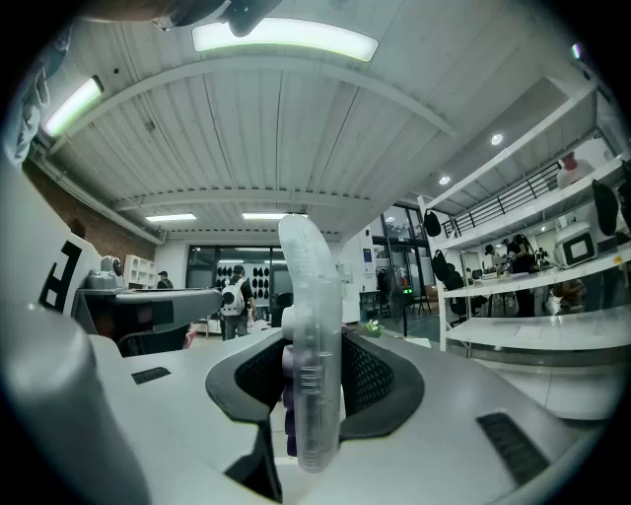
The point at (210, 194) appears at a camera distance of 7.0 feet.
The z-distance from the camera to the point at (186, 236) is 11.5 feet.
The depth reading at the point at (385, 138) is 4.9 feet.
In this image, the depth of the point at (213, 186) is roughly 6.9 feet.
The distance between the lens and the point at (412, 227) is 19.8 feet.
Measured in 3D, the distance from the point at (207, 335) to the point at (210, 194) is 10.1 feet.
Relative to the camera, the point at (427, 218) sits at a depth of 3.8 feet.
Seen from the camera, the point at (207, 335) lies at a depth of 9.0 feet.
